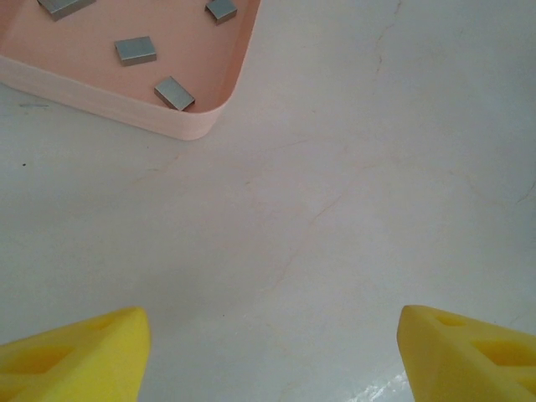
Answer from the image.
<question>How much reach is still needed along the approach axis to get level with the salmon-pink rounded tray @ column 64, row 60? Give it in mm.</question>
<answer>123 millimetres</answer>
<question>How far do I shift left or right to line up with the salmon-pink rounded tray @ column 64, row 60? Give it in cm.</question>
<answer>left: 11.4 centimetres</answer>
